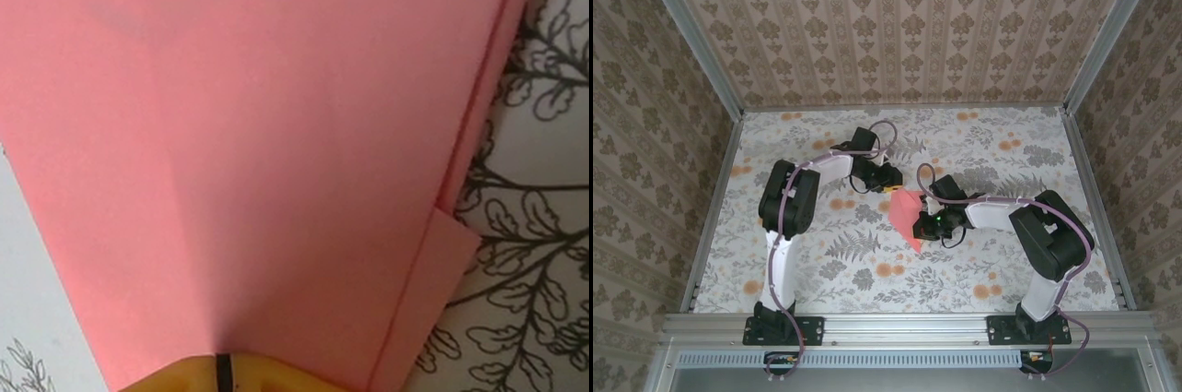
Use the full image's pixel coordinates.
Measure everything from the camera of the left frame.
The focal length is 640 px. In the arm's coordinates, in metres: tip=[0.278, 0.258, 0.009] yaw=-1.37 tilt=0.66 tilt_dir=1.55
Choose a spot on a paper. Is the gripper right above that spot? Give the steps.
Paper: at (246, 31)
Going straight down, the gripper lands at: (229, 386)
Error right in the image ≈ 0.004 m
Error up in the image ≈ 0.052 m
Image right, in the arm's axes = (cos(yaw), sin(yaw)) = (cos(-1.37), sin(-1.37)) = (0.199, -0.980)
Image up, in the arm's axes = (-sin(yaw), cos(yaw)) = (0.980, 0.199)
Move = error right × image right + error up × image up = 0.004 × (0.199, -0.980) + 0.052 × (0.980, 0.199) = (0.052, 0.006) m
New position = tip + move = (0.278, 0.258) + (0.052, 0.006) = (0.330, 0.264) m
Length of the move = √(0.052² + 0.006²) = 0.052 m
Lined up (within 0.02 m)? 0.052 ≥ 0.02, so no
